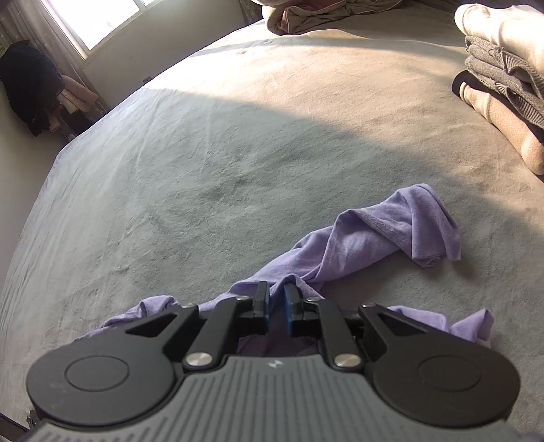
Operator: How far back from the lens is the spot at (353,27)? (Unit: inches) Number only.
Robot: 18.4
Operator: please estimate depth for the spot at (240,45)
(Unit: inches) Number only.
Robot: 27.1
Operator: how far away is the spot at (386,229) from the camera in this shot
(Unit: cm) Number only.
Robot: 17.5
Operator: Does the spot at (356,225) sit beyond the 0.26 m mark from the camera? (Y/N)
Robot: N
